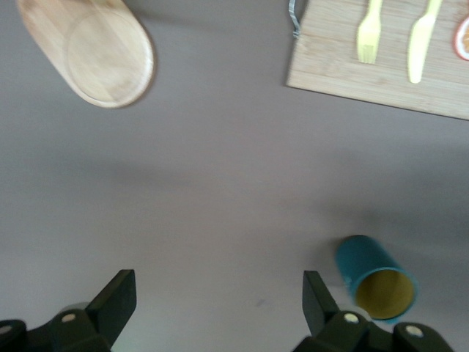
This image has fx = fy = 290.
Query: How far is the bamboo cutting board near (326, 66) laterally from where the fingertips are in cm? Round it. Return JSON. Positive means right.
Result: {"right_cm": 13}
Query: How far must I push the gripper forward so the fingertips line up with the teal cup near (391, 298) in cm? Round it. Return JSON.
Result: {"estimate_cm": 22}
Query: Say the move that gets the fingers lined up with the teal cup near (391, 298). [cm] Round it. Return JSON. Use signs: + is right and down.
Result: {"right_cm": 23, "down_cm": 13}
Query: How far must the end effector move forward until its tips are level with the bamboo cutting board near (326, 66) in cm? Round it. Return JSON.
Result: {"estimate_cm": 23}
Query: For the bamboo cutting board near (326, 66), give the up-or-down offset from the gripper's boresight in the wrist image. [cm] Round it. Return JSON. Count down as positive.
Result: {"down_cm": -19}
